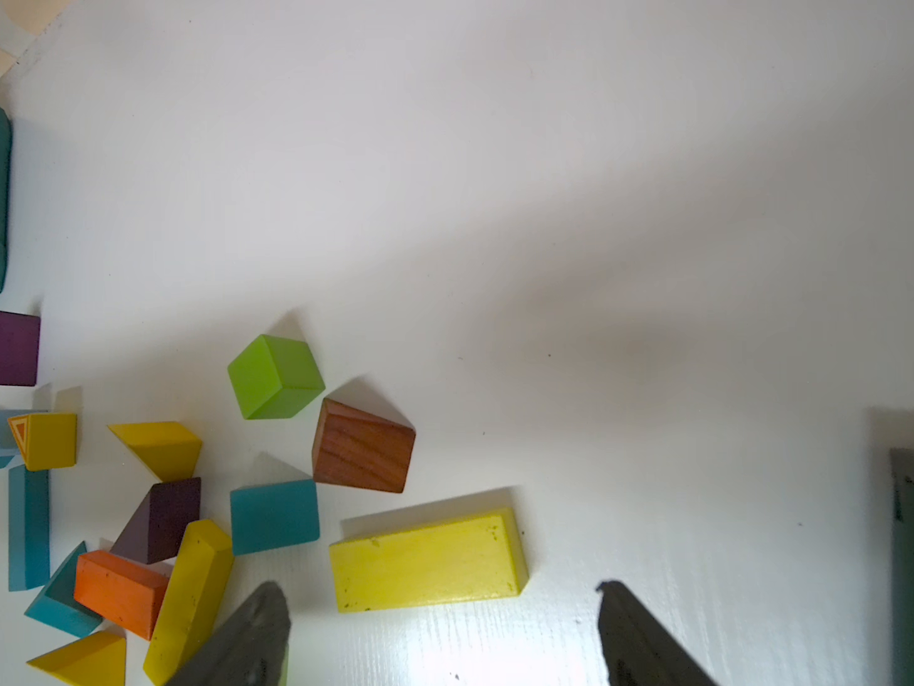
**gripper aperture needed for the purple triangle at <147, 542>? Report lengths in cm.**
2.9

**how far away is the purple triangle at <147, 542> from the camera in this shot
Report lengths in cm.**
24.2

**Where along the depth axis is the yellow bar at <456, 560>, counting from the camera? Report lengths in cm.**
17.2

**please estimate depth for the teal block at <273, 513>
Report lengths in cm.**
21.5

